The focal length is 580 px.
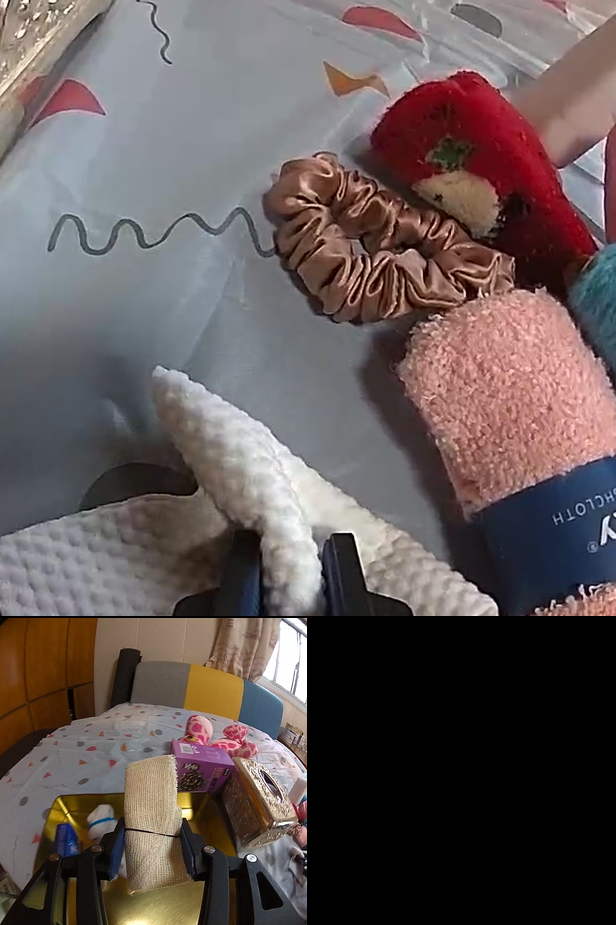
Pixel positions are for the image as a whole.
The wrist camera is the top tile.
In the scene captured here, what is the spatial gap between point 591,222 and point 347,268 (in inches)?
5.19

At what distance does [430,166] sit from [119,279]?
0.101 metres

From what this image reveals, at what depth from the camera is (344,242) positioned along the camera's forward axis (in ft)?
0.495

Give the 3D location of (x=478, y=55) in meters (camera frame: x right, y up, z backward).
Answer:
(0.086, 0.132, -0.263)

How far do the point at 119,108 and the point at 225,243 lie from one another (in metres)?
0.068

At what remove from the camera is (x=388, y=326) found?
15.9 centimetres

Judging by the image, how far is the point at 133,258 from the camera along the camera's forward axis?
0.486 feet

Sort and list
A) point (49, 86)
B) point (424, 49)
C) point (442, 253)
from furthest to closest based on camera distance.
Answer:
point (424, 49) → point (49, 86) → point (442, 253)

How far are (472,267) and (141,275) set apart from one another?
85 mm

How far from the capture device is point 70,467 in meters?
0.114

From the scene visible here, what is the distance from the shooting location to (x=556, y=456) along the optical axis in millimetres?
110

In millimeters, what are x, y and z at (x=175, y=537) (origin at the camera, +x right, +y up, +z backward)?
(-27, -46, -106)

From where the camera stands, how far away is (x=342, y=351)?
150 mm

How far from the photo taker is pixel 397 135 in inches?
6.86

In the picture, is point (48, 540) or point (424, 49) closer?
point (48, 540)

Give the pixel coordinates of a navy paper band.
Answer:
[547, 492]

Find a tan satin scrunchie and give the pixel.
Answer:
(379, 251)

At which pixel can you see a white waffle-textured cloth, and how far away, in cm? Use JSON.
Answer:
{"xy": [268, 492], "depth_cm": 10.8}

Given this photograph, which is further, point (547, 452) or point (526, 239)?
point (526, 239)

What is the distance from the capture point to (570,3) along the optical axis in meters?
0.320
